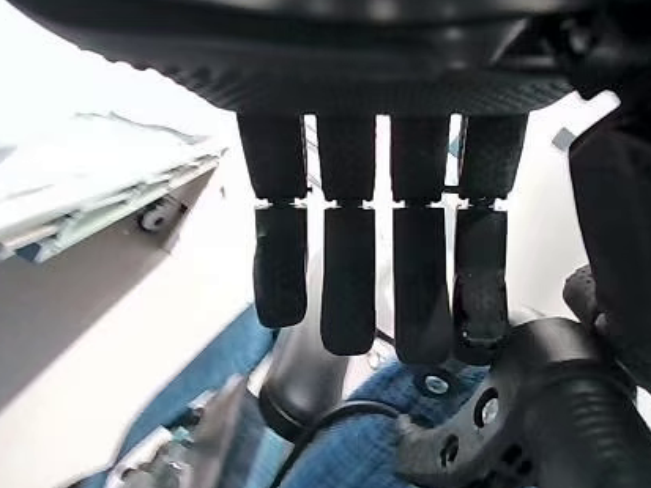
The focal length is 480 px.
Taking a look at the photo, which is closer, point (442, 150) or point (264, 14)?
point (264, 14)

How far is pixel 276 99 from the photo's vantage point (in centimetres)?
7.6

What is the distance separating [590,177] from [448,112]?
0.03 metres

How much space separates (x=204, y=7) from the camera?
0.06m

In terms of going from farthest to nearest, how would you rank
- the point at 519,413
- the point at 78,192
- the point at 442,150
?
the point at 78,192
the point at 442,150
the point at 519,413

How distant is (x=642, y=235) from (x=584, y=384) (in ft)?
0.09

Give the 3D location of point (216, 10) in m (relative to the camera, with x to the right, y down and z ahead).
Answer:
(-0.011, -0.025, 0.056)

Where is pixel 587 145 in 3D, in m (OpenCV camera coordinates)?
(0.034, -0.013, 0.059)

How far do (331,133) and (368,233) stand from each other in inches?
1.08

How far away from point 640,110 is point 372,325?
88 mm

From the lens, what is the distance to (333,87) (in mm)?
69

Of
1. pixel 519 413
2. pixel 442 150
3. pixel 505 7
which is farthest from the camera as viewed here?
pixel 442 150

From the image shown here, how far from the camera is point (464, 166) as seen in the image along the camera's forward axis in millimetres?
108

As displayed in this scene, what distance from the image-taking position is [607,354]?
7.3 centimetres

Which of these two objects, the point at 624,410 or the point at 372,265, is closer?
the point at 624,410

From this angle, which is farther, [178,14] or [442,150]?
[442,150]

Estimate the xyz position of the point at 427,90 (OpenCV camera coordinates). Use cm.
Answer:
(1.5, -2.2, 6.8)

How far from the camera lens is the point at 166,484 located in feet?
0.88

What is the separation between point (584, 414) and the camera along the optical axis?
66 millimetres

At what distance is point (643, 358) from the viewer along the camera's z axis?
65mm

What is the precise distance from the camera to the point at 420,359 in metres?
0.11

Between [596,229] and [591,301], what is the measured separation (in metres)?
0.02

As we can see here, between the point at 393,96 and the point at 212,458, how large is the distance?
26.8 cm
